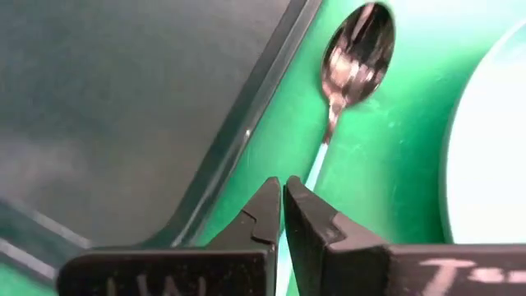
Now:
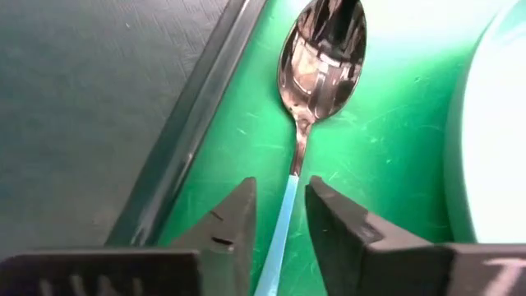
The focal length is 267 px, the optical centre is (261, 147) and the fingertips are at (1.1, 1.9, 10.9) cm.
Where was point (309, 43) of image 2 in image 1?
[344, 52]
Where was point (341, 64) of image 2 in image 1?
[368, 68]
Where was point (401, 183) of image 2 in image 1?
[409, 159]
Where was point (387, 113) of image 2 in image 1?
[407, 102]
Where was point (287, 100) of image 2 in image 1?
[325, 88]
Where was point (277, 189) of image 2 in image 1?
[311, 152]
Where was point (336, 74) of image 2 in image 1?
[363, 75]
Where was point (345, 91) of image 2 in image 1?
[370, 88]
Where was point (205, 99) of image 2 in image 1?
[267, 85]
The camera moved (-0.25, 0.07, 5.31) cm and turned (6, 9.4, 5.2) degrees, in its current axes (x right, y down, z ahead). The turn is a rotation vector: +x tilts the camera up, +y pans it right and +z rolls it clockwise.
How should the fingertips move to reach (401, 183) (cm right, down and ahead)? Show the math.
Match in image 1: (409, 159)
Lens distortion: small
Corrected for the turn = (409, 159) rotated by (-6, -9.4, -5.2) degrees = (359, 175)
Shift in x = 359 - 401 = -42 px
Pixels from centre = 359 - 261 = 98 px
Depth = (focal length × move right - pixels from centre × move ahead) / shift = (267 × (-0.25) - 98 × 5.31) / (-42) = (-66.75 - 520.38) / (-42) = -587.13 / (-42) = 14.0 cm
Right of the camera = (x - centre x) × depth / focal length = (401 - 261) × 14.0 / 267 = 7.3 cm
Down from the camera = (y - centre y) × depth / focal length = (183 - 147) × 14.0 / 267 = 1.9 cm
Offset = (right, down, depth) - fingertips = (7.3, 1.9, 14.0) - (1.1, 1.9, 10.9) = (6.2, 0.0, 3.1) cm
Between the fingers? no
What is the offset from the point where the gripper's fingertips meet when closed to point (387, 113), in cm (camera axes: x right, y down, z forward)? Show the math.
Match in image 1: (407, 102)
Lens distortion: small
Corrected for the turn = (407, 102) rotated by (-6, -9.4, -5.2) degrees = (350, 122)
Shift in x = 350 - 387 = -37 px
Pixels from centre = 350 - 261 = 89 px
Depth = (focal length × move right - pixels from centre × move ahead) / shift = (267 × (-0.25) - 89 × 5.31) / (-37) = (-66.75 - 472.59) / (-37) = -539.34 / (-37) = 14.6 cm
Right of the camera = (x - centre x) × depth / focal length = (387 - 261) × 14.6 / 267 = 6.9 cm
Down from the camera = (y - centre y) × depth / focal length = (113 - 147) × 14.6 / 267 = -1.9 cm
Offset = (right, down, depth) - fingertips = (6.9, -1.9, 14.6) - (1.1, 1.9, 10.9) = (5.8, -3.8, 3.7) cm
Between the fingers? no
